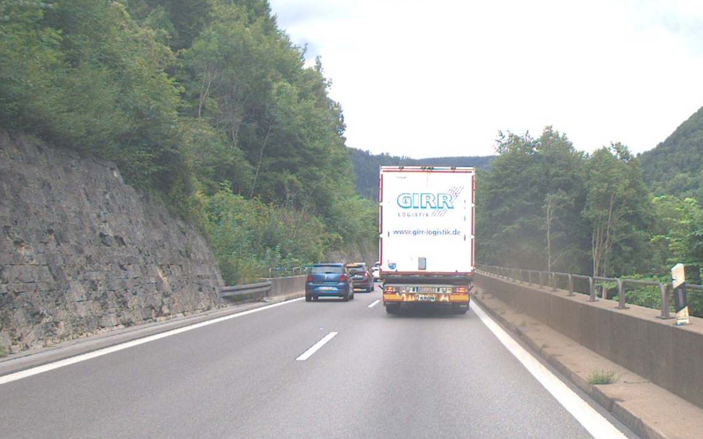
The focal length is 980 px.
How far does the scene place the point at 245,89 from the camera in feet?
259

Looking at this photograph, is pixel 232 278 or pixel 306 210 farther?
pixel 306 210

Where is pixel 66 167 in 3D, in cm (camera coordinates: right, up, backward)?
(-620, 107, -2190)

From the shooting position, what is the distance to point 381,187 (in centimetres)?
2561

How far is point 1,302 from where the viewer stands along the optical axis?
1629 cm

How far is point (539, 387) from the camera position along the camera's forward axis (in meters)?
12.0

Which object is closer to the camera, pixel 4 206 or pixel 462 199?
pixel 4 206

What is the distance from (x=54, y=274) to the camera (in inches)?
745

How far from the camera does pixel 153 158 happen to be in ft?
93.3

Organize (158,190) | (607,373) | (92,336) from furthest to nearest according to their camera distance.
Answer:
(158,190)
(92,336)
(607,373)

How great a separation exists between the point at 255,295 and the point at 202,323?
14257 millimetres

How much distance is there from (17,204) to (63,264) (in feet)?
5.35

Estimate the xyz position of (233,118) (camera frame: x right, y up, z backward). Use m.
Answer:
(-9.55, 7.82, -80.61)

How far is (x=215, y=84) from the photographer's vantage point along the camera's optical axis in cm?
7655

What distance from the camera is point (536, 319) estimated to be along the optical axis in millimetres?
23039

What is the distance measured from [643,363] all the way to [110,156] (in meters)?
16.9

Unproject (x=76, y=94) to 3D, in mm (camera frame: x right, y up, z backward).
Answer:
(-5824, 2523, -21376)

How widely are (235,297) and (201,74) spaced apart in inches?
1764

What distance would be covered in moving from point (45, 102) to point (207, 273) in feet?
38.5

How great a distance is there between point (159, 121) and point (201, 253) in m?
5.09

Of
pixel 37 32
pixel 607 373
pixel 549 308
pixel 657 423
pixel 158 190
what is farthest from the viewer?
pixel 158 190

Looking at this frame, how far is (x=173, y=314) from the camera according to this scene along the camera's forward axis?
25886 millimetres

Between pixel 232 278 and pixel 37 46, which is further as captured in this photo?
pixel 232 278
